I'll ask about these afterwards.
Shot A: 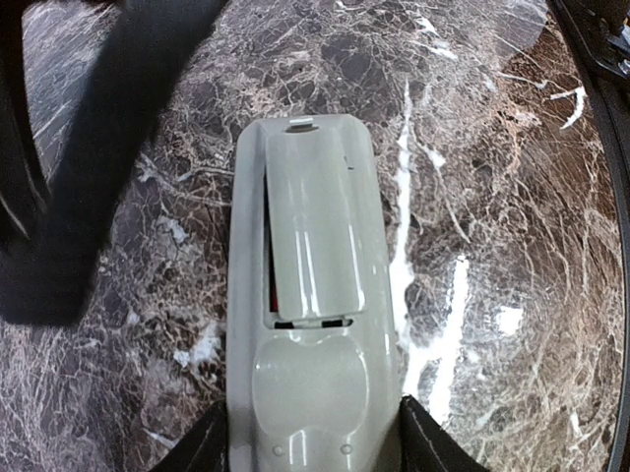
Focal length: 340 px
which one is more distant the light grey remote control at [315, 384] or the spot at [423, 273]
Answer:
The spot at [423, 273]
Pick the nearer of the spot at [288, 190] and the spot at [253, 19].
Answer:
The spot at [288, 190]
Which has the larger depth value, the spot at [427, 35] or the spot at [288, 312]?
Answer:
The spot at [427, 35]
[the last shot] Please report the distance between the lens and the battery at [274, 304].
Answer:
Roughly 0.089 m
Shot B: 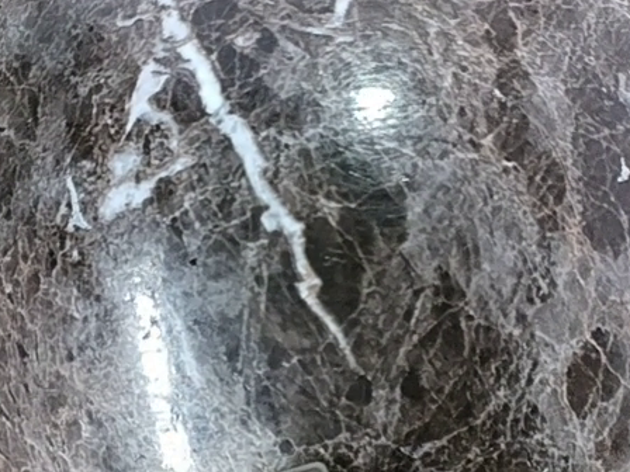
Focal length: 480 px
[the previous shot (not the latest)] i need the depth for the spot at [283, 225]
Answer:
Roughly 0.090 m
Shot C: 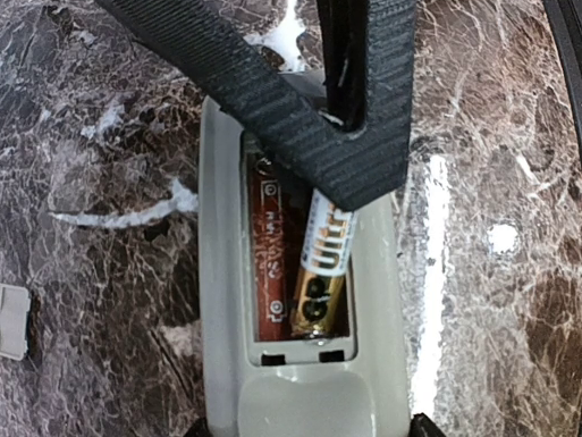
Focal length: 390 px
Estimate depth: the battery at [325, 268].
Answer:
Roughly 0.081 m
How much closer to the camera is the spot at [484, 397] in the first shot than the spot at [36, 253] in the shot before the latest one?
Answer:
0.021 m
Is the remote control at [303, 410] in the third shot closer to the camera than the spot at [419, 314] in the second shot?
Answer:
Yes
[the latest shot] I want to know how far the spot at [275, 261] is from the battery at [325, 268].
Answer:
Roughly 0.013 m
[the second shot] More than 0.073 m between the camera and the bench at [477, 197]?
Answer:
Yes
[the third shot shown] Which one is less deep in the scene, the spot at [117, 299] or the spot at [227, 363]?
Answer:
The spot at [227, 363]
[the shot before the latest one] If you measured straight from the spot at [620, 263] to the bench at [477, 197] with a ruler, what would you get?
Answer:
Roughly 0.038 m
